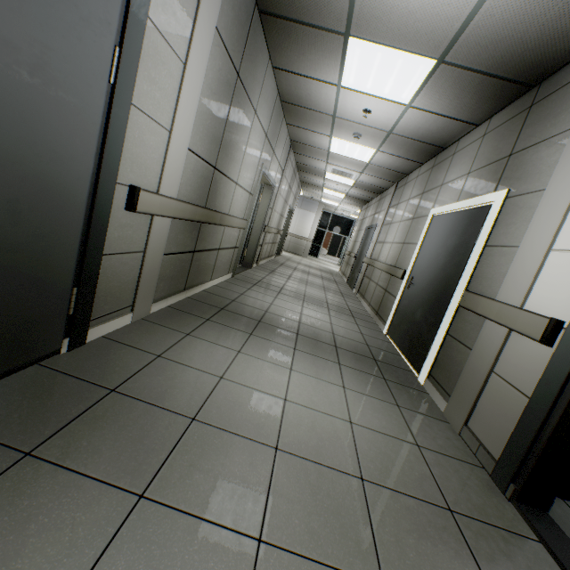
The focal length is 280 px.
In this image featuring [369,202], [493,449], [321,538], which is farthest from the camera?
[369,202]

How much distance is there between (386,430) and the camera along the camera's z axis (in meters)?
2.11

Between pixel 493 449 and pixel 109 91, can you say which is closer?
pixel 109 91

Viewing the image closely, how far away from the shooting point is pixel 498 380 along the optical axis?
2.17 m

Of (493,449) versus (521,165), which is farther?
(521,165)

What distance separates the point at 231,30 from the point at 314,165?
20.5 feet

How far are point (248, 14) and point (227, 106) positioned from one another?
88 cm

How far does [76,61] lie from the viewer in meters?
1.33

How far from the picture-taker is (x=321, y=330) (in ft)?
13.1

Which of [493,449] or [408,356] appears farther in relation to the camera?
[408,356]

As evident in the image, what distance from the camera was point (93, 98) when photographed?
58.3 inches

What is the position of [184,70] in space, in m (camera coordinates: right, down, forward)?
(-0.75, -1.61, 2.15)

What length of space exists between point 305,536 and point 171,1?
3.03 m

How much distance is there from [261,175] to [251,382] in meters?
4.18

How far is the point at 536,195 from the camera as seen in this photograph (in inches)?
94.7

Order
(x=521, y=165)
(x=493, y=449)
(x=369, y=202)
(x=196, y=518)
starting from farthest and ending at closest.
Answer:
(x=369, y=202) > (x=521, y=165) > (x=493, y=449) > (x=196, y=518)

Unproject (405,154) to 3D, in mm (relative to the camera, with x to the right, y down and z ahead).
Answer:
(2393, -2588, 5652)

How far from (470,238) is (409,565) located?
9.96 ft

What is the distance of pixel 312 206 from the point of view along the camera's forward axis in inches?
648

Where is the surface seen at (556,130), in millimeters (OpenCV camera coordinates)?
(2306, -1314, 2424)

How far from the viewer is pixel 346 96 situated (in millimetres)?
4203

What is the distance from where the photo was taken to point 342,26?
2.90m

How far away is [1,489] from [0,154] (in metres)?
1.27
